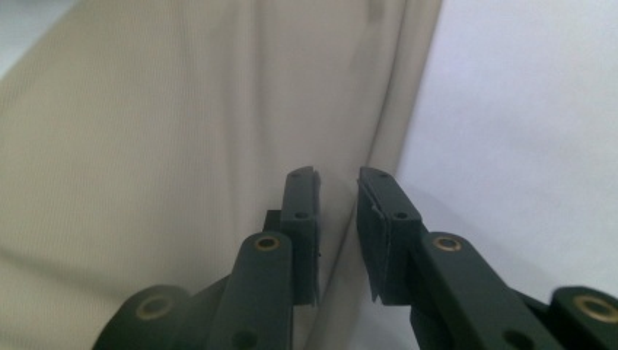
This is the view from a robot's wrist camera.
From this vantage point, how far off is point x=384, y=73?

13.1 centimetres

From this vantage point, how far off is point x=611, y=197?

11.8 centimetres

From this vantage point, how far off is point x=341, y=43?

15.0 centimetres

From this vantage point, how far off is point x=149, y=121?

14.8 centimetres

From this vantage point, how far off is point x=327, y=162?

11.7 centimetres

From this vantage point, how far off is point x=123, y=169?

13.7 centimetres

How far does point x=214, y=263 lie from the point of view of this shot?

11.5 centimetres

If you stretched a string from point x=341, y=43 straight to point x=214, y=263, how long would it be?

11.3 centimetres

